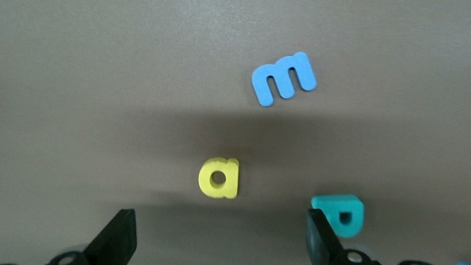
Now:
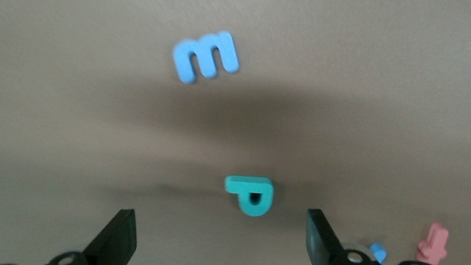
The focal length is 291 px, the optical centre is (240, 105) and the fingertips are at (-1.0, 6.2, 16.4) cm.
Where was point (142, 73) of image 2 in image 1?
[220, 101]
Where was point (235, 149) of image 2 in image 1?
[318, 168]
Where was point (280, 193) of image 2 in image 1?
[370, 211]
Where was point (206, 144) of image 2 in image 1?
[288, 166]
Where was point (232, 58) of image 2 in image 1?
[309, 77]
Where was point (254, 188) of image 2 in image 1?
[344, 207]
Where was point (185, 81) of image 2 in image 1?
[263, 104]
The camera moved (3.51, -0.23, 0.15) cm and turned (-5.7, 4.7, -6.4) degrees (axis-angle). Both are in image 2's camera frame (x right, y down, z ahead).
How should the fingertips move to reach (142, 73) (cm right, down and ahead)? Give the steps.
Match in image 1: (220, 101)
Lens distortion: small
Without the rotation = (220, 101) rotated by (5.7, -4.7, 6.4) degrees = (198, 68)
Parallax in x = 198 - 142 = 56 px
Pixels from centre = 198 - 240 = -42 px
Depth = (focal length * move right - pixels from centre * move ahead) / parallax = (291 * 3.51 - (-42) * 0.15) / 56 = (1021.41 - (-6.3)) / 56 = 1027.71 / 56 = 18.4 cm
Right of the camera = (x - centre x) * depth / focal length = (142 - 240) * 18.4 / 291 = -6.2 cm
Down from the camera = (y - centre y) * depth / focal length = (73 - 105) * 18.4 / 291 = -2.0 cm
Offset = (right, down, depth) - fingertips = (-6.2, -2.0, 18.4) - (-1.0, 6.2, 16.4) = (-5.2, -8.2, 2.0) cm
Would closing now pinch that exact spot? no
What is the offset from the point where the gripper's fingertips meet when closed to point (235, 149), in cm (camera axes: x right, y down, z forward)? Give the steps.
Match in image 1: (318, 168)
Lens distortion: small
Without the rotation = (318, 168) rotated by (5.7, -4.7, 6.4) degrees = (286, 144)
Parallax in x = 286 - 235 = 51 px
Pixels from centre = 286 - 240 = 46 px
Depth = (focal length * move right - pixels from centre * move ahead) / parallax = (291 * 3.51 - 46 * 0.15) / 51 = (1021.41 - 6.9) / 51 = 1014.51 / 51 = 19.9 cm
Right of the camera = (x - centre x) * depth / focal length = (235 - 240) * 19.9 / 291 = -0.3 cm
Down from the camera = (y - centre y) * depth / focal length = (149 - 105) * 19.9 / 291 = 3.0 cm
Offset = (right, down, depth) - fingertips = (-0.3, 3.0, 19.9) - (-1.0, 6.2, 16.4) = (0.7, -3.2, 3.5) cm
Would closing now pinch that exact spot? no
